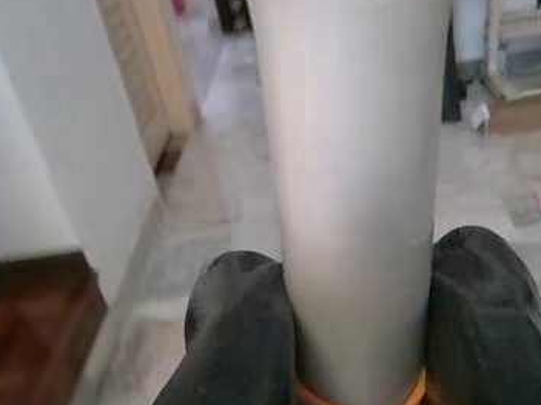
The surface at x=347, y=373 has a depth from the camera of 3.3 inches.
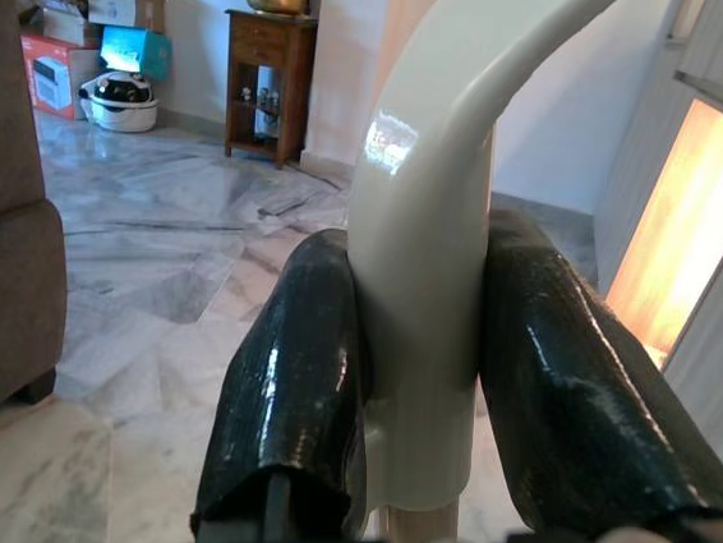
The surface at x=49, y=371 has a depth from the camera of 41.4 inches.
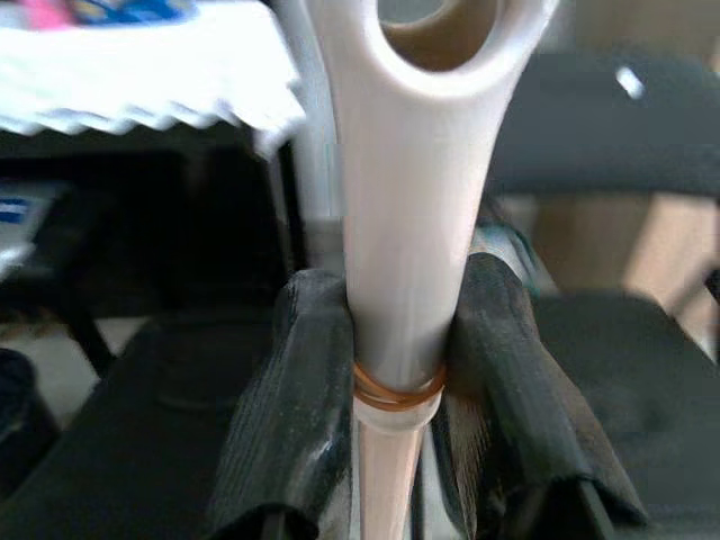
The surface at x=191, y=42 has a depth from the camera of 22.8 inches.
